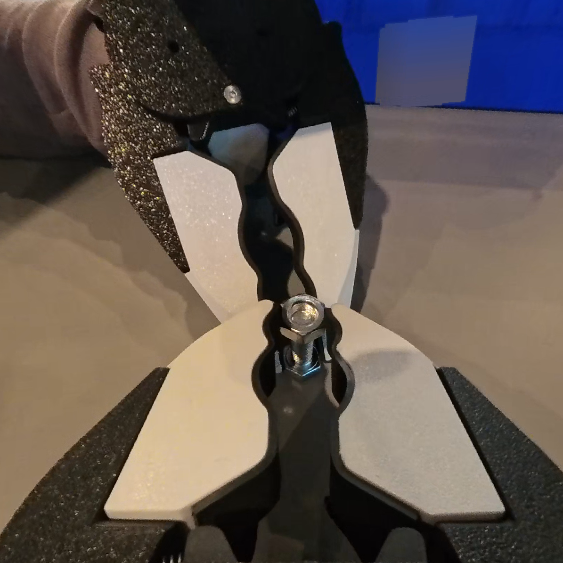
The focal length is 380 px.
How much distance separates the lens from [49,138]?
0.848 feet

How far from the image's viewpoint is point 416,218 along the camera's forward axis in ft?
0.734

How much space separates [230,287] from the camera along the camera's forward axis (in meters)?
0.148

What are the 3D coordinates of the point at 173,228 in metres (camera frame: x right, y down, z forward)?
(-0.039, -0.018, 0.146)

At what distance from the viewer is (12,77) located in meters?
0.237

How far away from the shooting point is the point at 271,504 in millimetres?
70

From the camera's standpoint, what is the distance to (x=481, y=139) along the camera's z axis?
26.4 cm

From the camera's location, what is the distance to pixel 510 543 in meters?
0.051

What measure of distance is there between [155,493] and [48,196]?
0.248 metres

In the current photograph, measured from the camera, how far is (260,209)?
23.8 cm

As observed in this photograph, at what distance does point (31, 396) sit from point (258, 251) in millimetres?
129

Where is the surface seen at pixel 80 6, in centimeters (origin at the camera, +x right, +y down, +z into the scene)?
(-8.7, -11.8, 19.3)

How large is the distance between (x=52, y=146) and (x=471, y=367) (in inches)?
11.00

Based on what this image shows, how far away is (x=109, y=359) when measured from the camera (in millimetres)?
182

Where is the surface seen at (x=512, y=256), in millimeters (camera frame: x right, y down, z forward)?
(125, -12, 200)

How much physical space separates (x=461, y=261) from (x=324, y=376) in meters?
0.100
